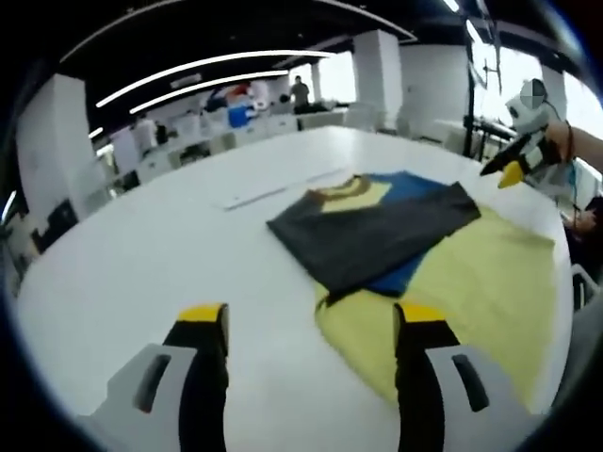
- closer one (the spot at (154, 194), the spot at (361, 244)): the spot at (361, 244)
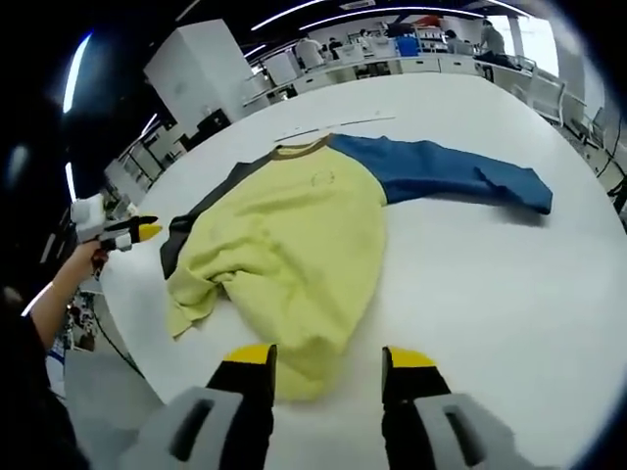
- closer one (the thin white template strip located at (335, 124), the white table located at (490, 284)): the white table
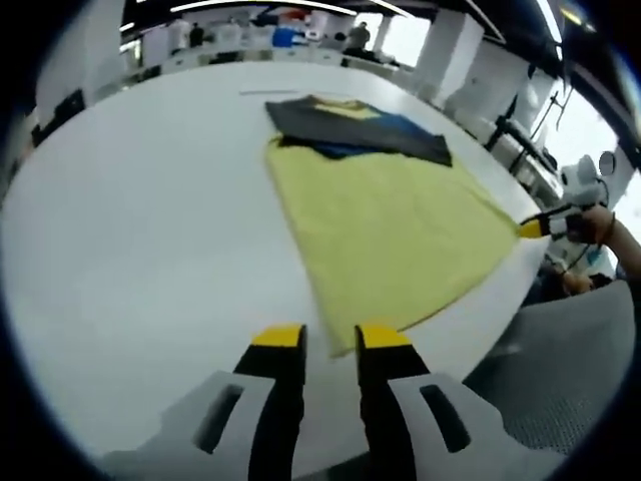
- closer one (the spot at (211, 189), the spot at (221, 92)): the spot at (211, 189)
